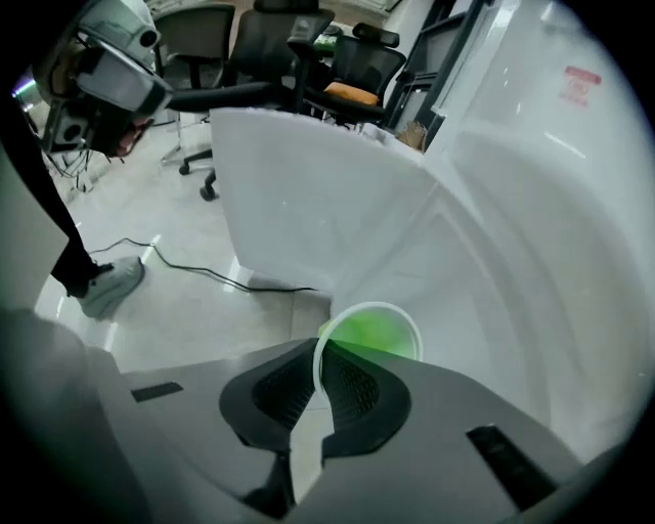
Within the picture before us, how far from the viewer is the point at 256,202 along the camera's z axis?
24.2cm

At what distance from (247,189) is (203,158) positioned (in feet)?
2.66

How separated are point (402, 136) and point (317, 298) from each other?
114.6cm

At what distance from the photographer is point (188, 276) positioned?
1.245ft

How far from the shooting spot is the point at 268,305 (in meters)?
0.40

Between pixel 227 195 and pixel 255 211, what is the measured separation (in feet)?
0.19

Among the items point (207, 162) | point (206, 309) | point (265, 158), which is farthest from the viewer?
point (207, 162)

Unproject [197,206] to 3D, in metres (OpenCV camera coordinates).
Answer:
(-0.551, -0.240, 0.529)

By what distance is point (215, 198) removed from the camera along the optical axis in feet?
1.89

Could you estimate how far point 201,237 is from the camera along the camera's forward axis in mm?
458

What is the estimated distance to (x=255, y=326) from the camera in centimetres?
36.3

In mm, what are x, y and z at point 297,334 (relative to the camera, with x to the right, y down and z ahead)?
(-74, 189, 379)

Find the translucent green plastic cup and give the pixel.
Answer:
(374, 333)

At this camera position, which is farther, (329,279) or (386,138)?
(386,138)

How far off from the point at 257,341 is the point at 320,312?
18.6 centimetres

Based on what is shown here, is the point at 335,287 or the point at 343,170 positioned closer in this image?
the point at 343,170

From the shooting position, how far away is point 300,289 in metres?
0.45

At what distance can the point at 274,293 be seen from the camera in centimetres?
42.7
